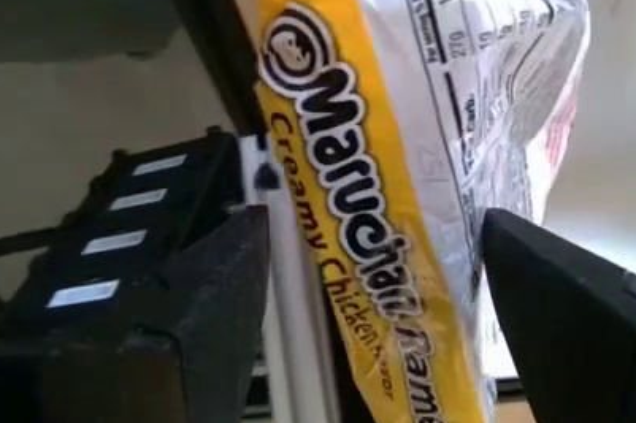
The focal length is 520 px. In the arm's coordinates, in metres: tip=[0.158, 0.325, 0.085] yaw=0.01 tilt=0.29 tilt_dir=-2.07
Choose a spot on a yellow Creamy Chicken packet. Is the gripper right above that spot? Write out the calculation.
Yellow Creamy Chicken packet: pixel (417, 160)
Spot straight below the gripper: (382, 232)
Offset right in the picture ≈ 0.005 m
Offset up in the picture ≈ 0.026 m
Picture right, in the arm's axes = (cos(yaw), sin(yaw)) = (cos(0.01), sin(0.01)) = (1.000, 0.010)
Picture up, in the arm's axes = (-sin(yaw), cos(yaw)) = (-0.010, 1.000)
Move = offset right × picture right + offset up × picture up = 0.005 × (1.000, 0.010) + 0.026 × (-0.010, 1.000) = (0.005, 0.026) m
Goal = tip + move = (0.158, 0.325) + (0.005, 0.026) = (0.163, 0.351) m
Distance to move = √(0.005² + 0.026²) = 0.026 m
Lined up (within 0.02 m)? 0.026 ≥ 0.02, so no
